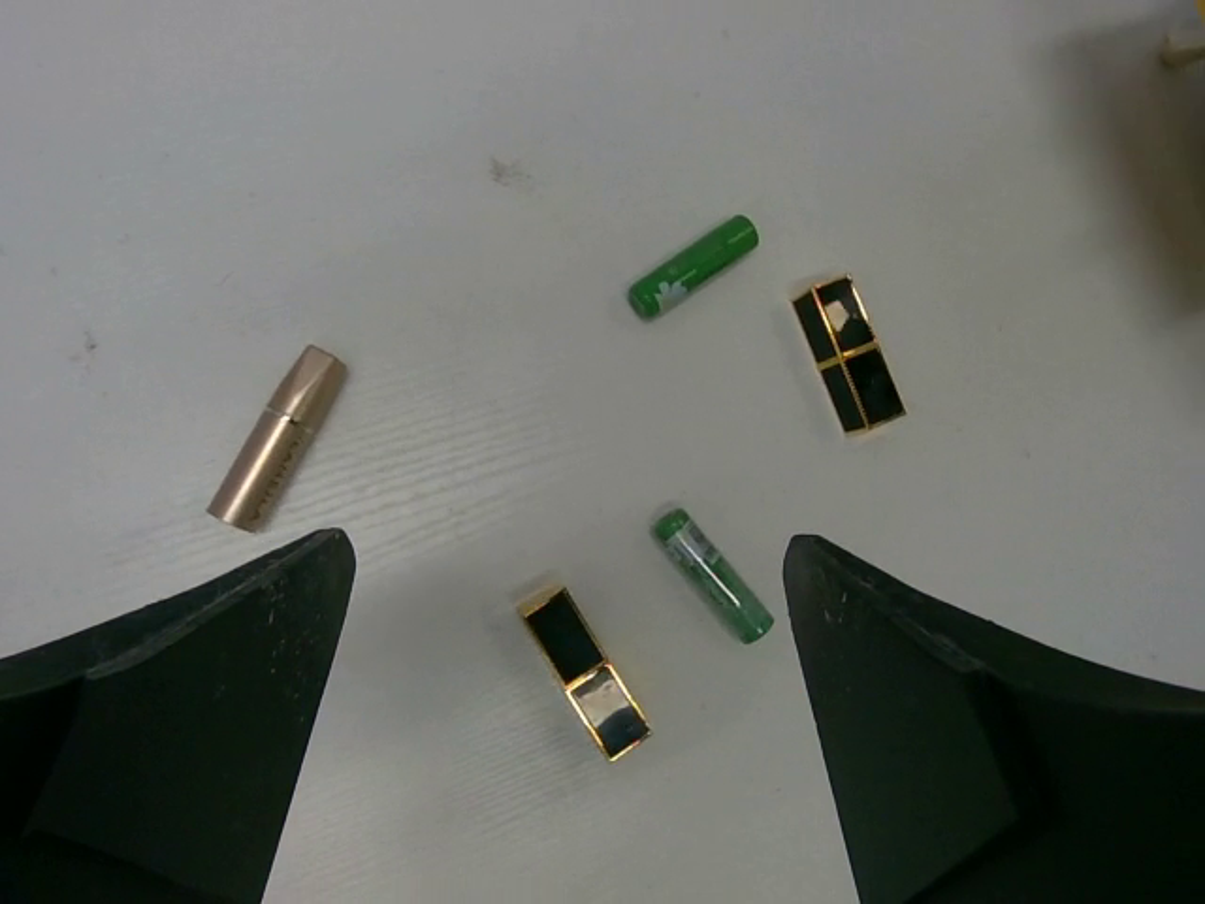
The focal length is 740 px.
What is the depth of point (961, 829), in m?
0.080
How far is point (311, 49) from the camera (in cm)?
32.9
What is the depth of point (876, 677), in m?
0.104
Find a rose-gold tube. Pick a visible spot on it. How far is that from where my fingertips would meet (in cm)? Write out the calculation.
Where the fingertips would meet: at (567, 548), depth ≈ 14.9 cm
Rose-gold tube: at (277, 437), depth ≈ 29.5 cm
Forward = object depth - fingertip depth = 29.5 - 14.9 = 14.6 cm
Right of the fingertips ≈ -12.2 cm
Down from the fingertips ≈ -2.7 cm
Total distance = sqrt(forward^2 + right^2 + down^2) = sqrt(14.6^2 + (-12.2)^2 + (-2.7)^2) = 19.2 cm
